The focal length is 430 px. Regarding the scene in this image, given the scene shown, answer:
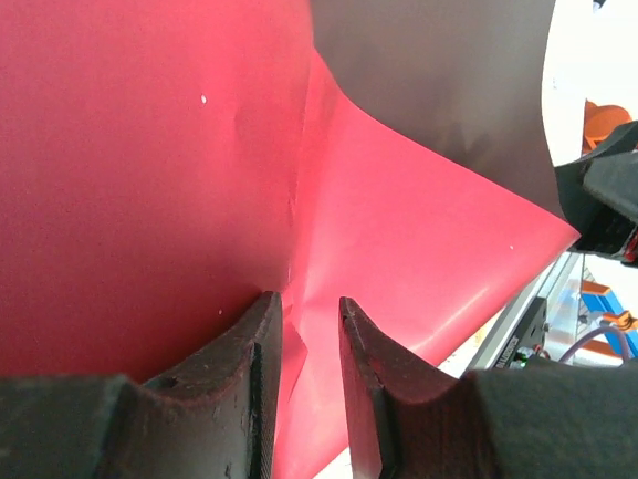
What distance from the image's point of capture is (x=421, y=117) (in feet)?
0.71

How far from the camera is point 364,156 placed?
170mm

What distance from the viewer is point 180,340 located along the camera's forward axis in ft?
0.41

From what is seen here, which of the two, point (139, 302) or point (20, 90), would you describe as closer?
point (20, 90)

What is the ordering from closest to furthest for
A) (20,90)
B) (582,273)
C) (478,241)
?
1. (20,90)
2. (478,241)
3. (582,273)

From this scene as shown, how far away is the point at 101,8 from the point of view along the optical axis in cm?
9.9

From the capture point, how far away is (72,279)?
10.1 cm

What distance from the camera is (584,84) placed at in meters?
0.46

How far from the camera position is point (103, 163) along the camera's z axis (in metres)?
0.10

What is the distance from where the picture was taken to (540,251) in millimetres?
245

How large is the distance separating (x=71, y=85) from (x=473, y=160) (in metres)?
0.23

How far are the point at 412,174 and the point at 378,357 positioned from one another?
4.52 inches

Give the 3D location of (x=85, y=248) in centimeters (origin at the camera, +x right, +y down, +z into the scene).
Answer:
(-5.6, 0.2, 10.2)

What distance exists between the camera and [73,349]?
0.342ft

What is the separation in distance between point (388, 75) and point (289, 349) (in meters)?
0.12

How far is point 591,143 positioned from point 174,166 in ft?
1.93

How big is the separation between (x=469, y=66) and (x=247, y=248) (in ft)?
0.60

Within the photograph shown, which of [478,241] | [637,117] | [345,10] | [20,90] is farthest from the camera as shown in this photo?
[637,117]

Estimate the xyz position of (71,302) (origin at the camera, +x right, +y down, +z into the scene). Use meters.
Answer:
(-0.060, 0.015, 0.102)

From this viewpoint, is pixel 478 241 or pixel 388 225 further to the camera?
pixel 478 241

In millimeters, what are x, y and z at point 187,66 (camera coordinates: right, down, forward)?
(-35, -46, 116)

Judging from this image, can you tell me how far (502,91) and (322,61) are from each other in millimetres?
186

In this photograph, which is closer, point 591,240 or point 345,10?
point 345,10
